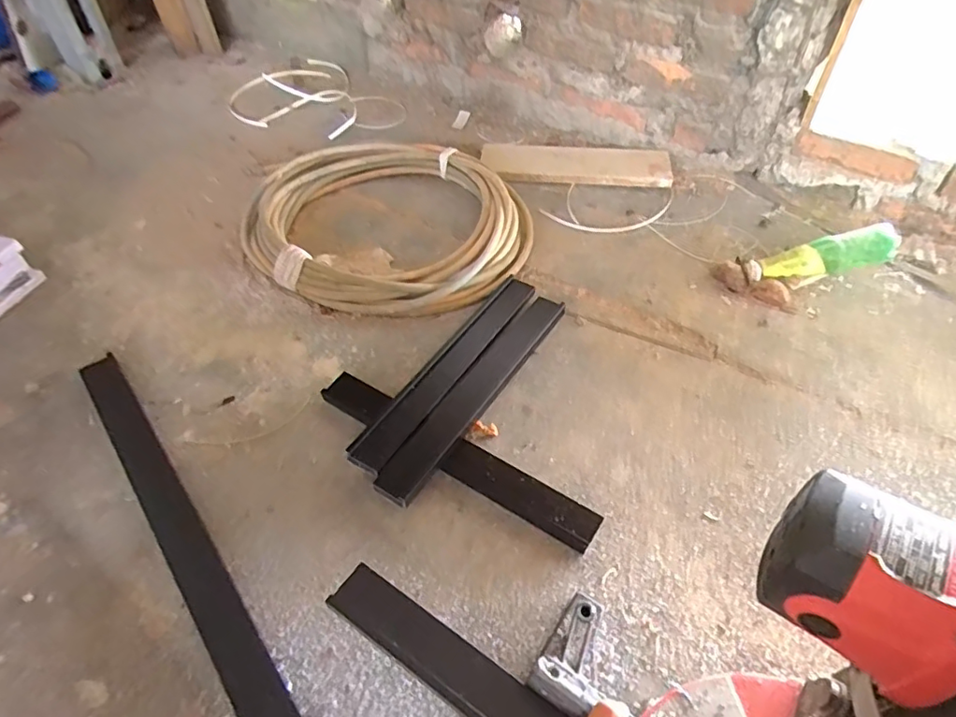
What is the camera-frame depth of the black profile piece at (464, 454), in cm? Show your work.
Edge pixels: (330, 385), (594, 536)
True size parallel to the image plane ~ 36.9 cm
Size in the image = sqrt((594 - 330)**2 + (536 - 385)**2) = 304 px
Focal length ~ 570 px
Distance = focal length * true size / size in the image = 570 * 36.9 / 304 = 69.2 cm
